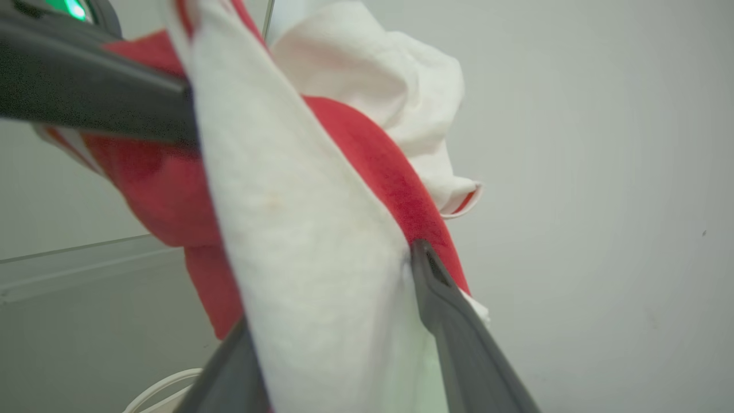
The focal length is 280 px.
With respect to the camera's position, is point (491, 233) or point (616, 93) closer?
point (616, 93)

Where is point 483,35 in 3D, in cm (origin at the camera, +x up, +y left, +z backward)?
(39.6, -24.1, -55.4)

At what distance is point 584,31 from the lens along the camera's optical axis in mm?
456

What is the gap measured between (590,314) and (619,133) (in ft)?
1.084

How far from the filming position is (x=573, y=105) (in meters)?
0.483

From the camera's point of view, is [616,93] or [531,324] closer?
[616,93]

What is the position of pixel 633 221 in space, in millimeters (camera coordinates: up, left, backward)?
(14, -458, -455)

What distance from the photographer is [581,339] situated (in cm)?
53.0

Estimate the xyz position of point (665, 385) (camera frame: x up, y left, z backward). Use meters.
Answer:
(-0.280, -0.536, -0.454)

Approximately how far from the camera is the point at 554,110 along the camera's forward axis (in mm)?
502

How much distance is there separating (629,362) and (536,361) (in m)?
0.163

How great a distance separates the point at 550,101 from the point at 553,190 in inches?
6.45

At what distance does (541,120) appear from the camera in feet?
1.698

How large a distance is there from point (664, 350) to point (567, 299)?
6.59 inches

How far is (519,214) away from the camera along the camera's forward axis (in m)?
0.566

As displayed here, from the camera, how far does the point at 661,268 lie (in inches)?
17.32

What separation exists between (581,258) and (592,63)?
0.347 metres

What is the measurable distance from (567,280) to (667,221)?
0.183 metres

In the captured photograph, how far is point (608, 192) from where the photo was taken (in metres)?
0.472

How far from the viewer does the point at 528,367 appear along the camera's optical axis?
1.973 ft

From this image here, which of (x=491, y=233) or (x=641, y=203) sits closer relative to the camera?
(x=641, y=203)
